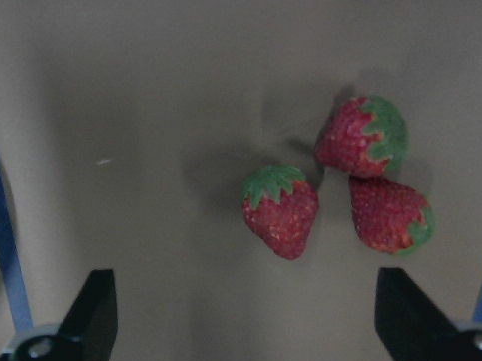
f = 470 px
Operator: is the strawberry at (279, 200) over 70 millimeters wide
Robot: no
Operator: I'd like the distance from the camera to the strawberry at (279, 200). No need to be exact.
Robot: 18 centimeters
